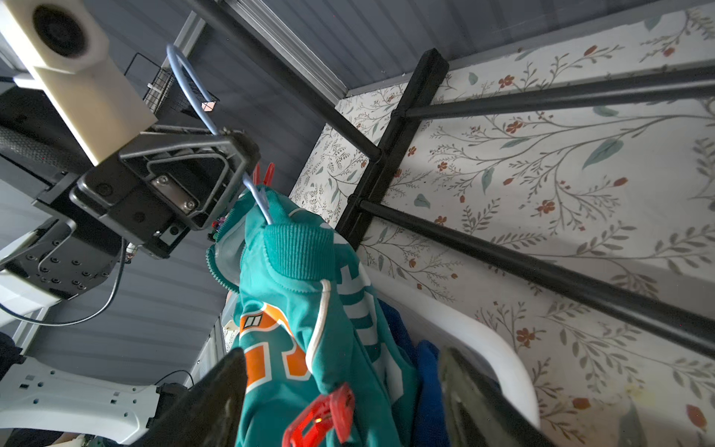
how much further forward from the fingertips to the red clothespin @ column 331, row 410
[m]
About 0.010 m
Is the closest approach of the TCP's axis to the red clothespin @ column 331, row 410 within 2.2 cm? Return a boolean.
False
